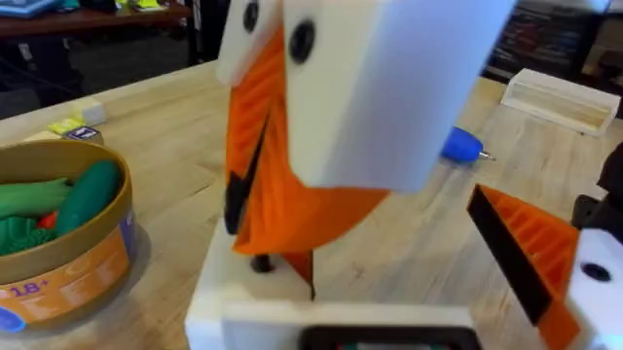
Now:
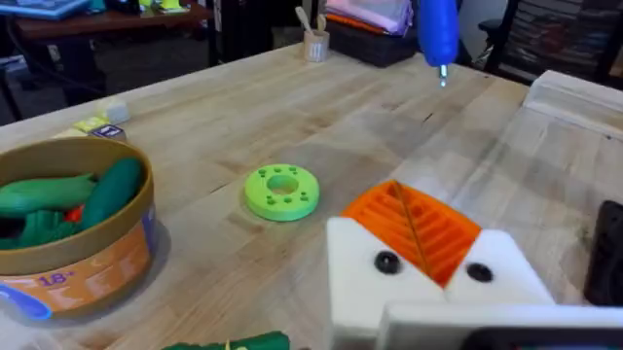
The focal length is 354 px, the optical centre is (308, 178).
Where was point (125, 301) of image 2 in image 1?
[104, 309]
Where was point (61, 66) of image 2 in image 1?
[34, 66]
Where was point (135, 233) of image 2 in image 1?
[113, 239]
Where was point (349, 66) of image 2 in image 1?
hidden
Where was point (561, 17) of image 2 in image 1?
[535, 17]
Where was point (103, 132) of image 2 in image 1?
[78, 134]
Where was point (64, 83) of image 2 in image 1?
[37, 83]
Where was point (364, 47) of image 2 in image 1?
hidden
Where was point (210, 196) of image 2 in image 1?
[192, 199]
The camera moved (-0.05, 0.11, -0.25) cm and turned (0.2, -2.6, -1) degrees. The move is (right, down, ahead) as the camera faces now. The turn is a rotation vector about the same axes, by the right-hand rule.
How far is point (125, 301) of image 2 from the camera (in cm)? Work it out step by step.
In image 1: (104, 309)
Lens distortion: small
With the camera's turn undone = (104, 309) rotated by (-0.2, 2.6, 1) degrees = (122, 304)
Disparity in x = 122 - 125 = -3 px, too small to triangulate
Estimated depth ≈ 30.6 cm
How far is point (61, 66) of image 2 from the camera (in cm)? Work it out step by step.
In image 1: (34, 66)
Lens distortion: small
With the camera's turn undone = (34, 66) rotated by (-0.2, 2.6, 1) degrees = (61, 67)
Disparity in y = 67 - 66 = 1 px, too small to triangulate
Estimated depth ≈ 134.5 cm
